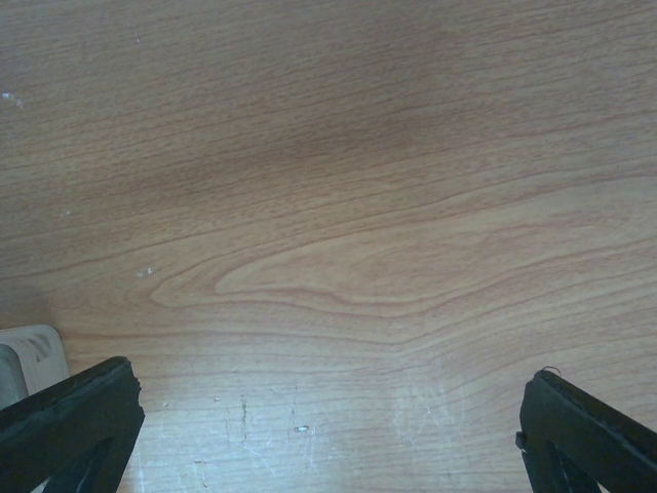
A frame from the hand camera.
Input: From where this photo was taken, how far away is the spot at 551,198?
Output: 15.0 centimetres
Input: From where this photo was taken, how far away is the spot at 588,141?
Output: 14.7 centimetres
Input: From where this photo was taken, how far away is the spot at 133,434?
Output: 9.1 centimetres
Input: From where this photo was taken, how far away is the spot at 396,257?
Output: 15.4 centimetres
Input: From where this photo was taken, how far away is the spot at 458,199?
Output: 15.1 centimetres
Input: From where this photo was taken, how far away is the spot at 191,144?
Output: 15.0 centimetres
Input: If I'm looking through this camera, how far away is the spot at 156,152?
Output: 15.1 centimetres
